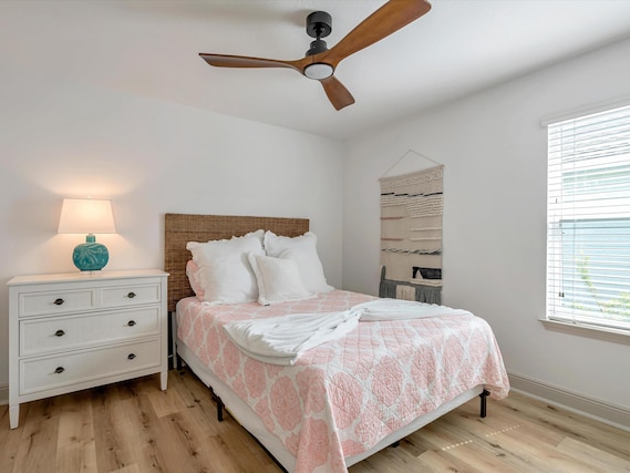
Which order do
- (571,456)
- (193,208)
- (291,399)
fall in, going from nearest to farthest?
(291,399) < (571,456) < (193,208)

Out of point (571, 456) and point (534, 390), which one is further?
point (534, 390)

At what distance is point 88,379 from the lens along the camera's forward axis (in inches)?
84.1

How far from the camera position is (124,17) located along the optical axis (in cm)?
176

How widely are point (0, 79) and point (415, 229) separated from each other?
362cm

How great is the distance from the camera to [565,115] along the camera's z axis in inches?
91.8

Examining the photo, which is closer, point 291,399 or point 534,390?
point 291,399

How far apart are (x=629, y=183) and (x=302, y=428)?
2.44m

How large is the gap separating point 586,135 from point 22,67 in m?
4.03

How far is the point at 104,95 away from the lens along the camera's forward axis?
8.61 ft

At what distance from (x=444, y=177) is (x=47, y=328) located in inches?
131

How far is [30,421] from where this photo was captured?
1967mm

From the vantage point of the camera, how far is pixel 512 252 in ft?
8.58

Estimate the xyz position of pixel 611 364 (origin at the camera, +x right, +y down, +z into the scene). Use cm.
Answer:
(189, 82, 216)

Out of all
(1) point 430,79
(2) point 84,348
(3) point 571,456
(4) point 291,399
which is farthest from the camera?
(1) point 430,79

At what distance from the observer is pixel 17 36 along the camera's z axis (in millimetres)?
1917

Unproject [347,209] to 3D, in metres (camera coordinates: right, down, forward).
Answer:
(0.40, -0.34, 4.18)

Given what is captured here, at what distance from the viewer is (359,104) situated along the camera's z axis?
3.05 meters

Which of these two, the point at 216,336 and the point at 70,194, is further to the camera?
the point at 70,194

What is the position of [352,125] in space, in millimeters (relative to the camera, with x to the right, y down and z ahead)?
(413, -1237, 3639)

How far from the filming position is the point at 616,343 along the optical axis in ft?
7.02

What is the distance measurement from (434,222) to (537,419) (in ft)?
5.47

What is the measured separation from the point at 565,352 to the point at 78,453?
123 inches
